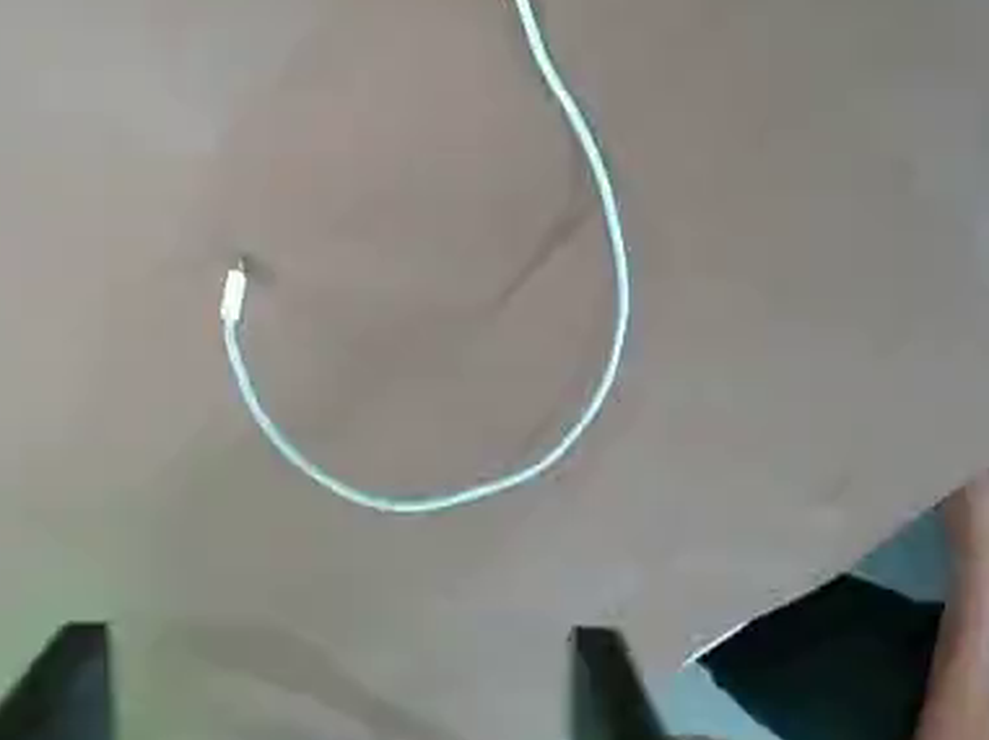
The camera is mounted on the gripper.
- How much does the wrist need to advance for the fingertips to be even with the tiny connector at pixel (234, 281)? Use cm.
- The approach depth from the fingertips to the tiny connector at pixel (234, 281) is about 23.6 cm.
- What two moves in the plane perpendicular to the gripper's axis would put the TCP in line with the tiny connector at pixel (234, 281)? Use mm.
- Aligning the claw with the tiny connector at pixel (234, 281) in the tool frame takes 59 mm to the left and 41 mm up.
